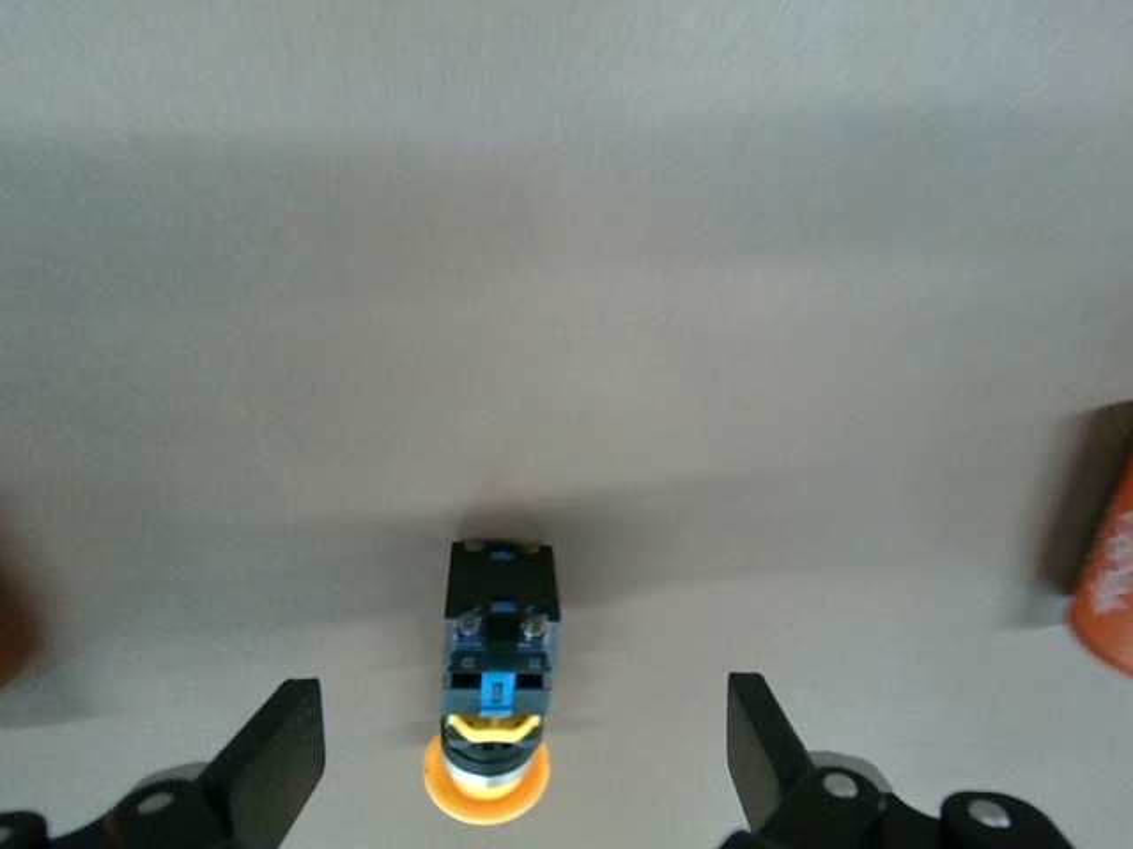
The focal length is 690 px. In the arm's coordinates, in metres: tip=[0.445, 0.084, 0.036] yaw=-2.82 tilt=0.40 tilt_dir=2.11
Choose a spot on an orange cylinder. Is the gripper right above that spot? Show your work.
Orange cylinder: at (1103, 600)
Spot straight below the gripper: (527, 657)
Error right in the image ~ 0.177 m
Error up in the image ~ -0.015 m, after correcting for the viewing angle (in raw pixels, the point is above the landing spot)
Image right, in the arm's axes = (cos(yaw), sin(yaw)) = (cos(-2.82), sin(-2.82)) = (-0.949, -0.316)
Image up, in the arm's axes = (-sin(yaw), cos(yaw)) = (0.316, -0.949)
Move = error right * image right + error up * image up = 0.177 * (-0.949, -0.316) + (-0.015) * (0.316, -0.949) = (-0.173, -0.042) m
New position = tip + move = (0.445, 0.084) + (-0.173, -0.042) = (0.272, 0.042) m
Length of the move = sqrt((-0.173)**2 + (-0.042)**2) = 0.178 m
Lined up (within 0.02 m)? 0.178 >= 0.02, so no
